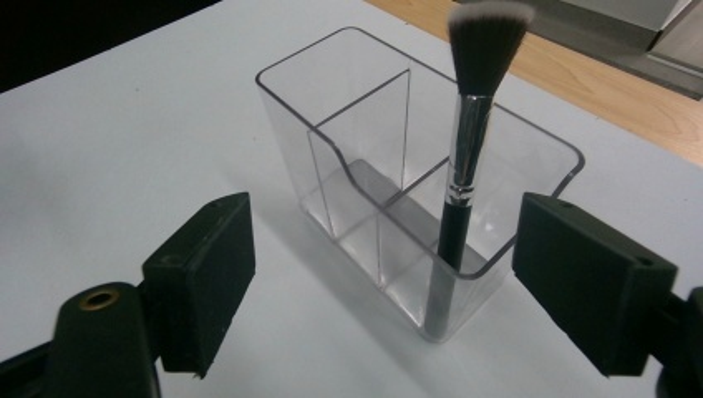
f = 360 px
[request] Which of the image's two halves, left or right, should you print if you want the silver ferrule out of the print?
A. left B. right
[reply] A
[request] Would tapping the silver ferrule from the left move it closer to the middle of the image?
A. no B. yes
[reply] A
